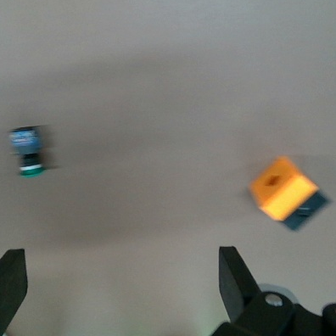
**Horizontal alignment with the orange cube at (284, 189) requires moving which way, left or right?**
Right.

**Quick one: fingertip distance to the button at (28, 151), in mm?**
About 391 mm from the button at (28, 151).

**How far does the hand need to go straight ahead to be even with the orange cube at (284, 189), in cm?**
About 29.0 cm along the axis.

